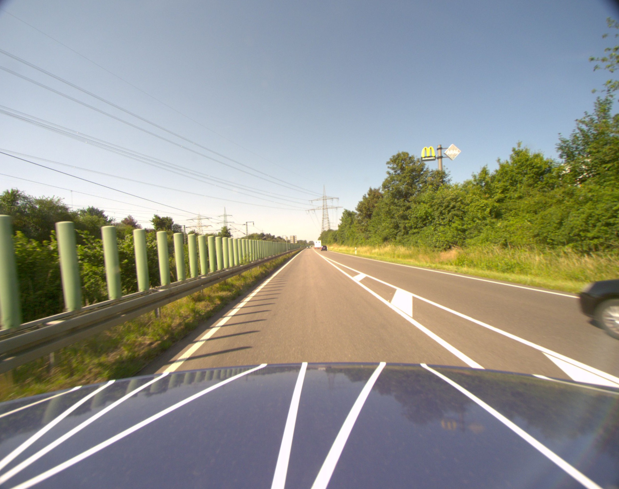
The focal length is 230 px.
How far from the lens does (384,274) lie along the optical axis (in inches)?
478

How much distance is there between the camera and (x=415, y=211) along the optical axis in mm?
22807

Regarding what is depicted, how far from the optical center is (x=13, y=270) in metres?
4.44

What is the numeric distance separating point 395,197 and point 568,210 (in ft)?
49.6

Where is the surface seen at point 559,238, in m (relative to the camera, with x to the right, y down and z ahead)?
(11.05, -0.28, 10.45)

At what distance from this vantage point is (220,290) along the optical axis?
831cm

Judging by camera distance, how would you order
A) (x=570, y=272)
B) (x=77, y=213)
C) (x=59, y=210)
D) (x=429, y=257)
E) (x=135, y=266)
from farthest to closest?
(x=77, y=213) > (x=59, y=210) > (x=429, y=257) > (x=570, y=272) > (x=135, y=266)

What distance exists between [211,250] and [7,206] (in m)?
36.2

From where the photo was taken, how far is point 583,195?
31.3 ft

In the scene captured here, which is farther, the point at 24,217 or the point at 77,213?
the point at 77,213

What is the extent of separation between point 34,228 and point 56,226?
2361 mm

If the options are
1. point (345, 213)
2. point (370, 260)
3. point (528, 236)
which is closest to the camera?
point (528, 236)

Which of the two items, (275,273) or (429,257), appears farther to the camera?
(429,257)

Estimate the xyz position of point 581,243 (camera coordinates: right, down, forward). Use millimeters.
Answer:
(11171, -21, 9714)

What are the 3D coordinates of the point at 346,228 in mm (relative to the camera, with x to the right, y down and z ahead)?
(9960, -4156, 61658)

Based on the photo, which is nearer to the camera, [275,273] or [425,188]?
[275,273]

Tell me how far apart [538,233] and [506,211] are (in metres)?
4.80

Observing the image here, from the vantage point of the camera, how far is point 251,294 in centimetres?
817

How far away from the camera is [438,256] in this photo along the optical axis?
18.1m

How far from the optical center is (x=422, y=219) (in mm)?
21769

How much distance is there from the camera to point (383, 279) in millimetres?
10398

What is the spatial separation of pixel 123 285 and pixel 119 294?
0.51 m

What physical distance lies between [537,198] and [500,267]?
16.7 ft
